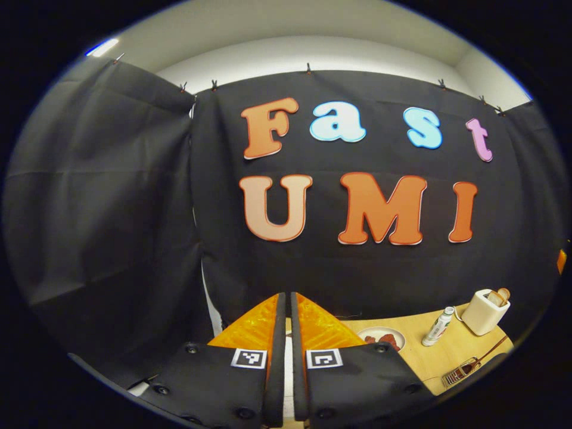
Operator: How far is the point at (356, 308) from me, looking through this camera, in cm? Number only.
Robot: 70.4
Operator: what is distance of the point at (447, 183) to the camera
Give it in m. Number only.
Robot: 0.566
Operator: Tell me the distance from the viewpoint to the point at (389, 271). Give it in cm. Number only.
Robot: 65.4
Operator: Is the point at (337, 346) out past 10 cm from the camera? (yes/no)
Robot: no
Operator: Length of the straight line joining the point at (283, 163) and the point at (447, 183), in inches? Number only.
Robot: 28.1
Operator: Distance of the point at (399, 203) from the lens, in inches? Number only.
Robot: 24.9
